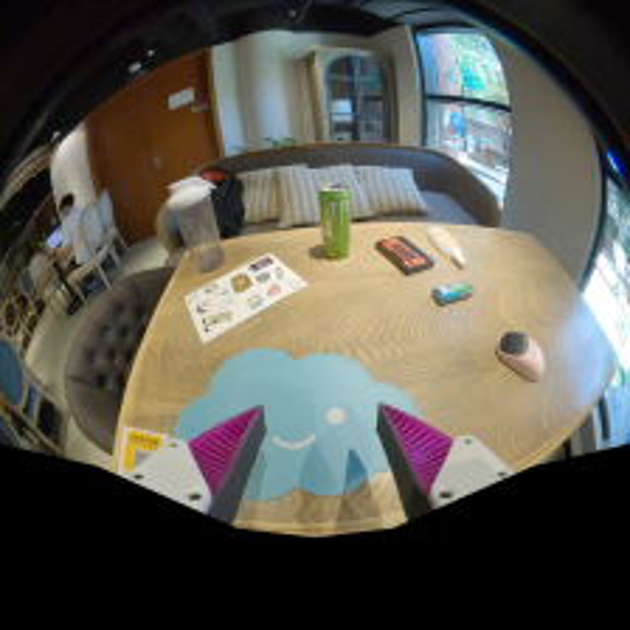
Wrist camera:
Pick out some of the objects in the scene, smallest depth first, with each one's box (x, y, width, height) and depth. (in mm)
blue cloud-shaped placemat: [174, 349, 245, 152], 287 mm
blue green battery: [433, 281, 39, 26], 389 mm
clear plastic cup: [166, 177, 59, 96], 389 mm
green beverage can: [321, 183, 31, 76], 432 mm
white sticker sheet: [186, 253, 123, 90], 452 mm
black and red case: [377, 236, 56, 40], 488 mm
white plastic tube: [428, 228, 36, 42], 514 mm
striped pillow: [354, 166, 76, 51], 1127 mm
striped pillow: [276, 166, 98, 62], 1131 mm
striped pillow: [236, 163, 71, 62], 1209 mm
black backpack: [211, 172, 34, 67], 1212 mm

